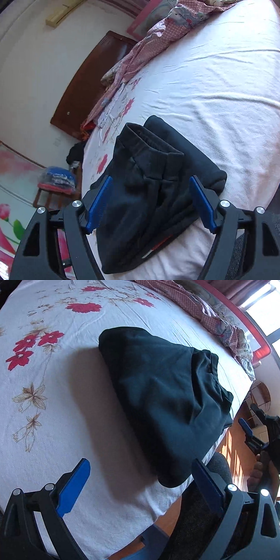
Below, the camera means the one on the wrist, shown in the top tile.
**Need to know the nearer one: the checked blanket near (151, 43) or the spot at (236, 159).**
the spot at (236, 159)

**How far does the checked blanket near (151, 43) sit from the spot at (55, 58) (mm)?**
roughly 1758 mm

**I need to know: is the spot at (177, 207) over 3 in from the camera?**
yes

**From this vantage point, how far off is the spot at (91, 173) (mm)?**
roughly 736 mm

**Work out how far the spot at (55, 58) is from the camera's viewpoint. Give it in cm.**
roughly 149.8 cm

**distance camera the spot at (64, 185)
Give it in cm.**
roughly 120.8 cm

